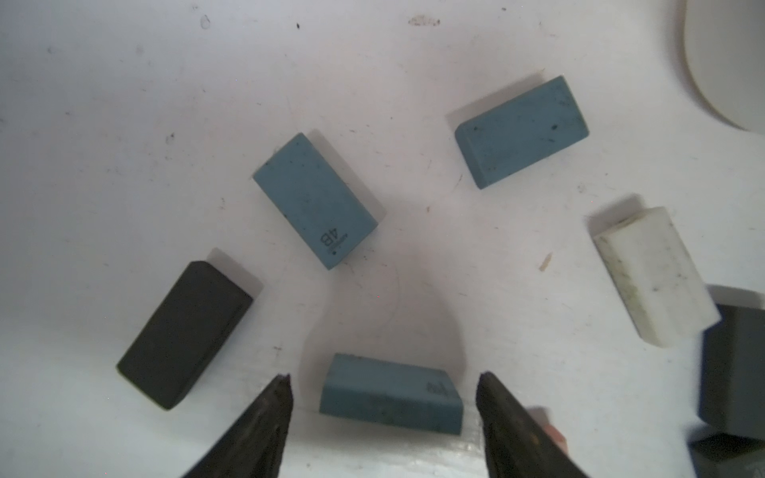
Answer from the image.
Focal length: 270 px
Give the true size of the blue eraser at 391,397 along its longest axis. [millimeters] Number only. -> 44
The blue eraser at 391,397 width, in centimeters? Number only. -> 2.2
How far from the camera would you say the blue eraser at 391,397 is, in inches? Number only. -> 3.3
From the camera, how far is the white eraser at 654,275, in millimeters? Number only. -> 99
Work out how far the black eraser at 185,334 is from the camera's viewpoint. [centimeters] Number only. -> 9.8
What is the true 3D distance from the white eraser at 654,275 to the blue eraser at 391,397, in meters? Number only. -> 0.105
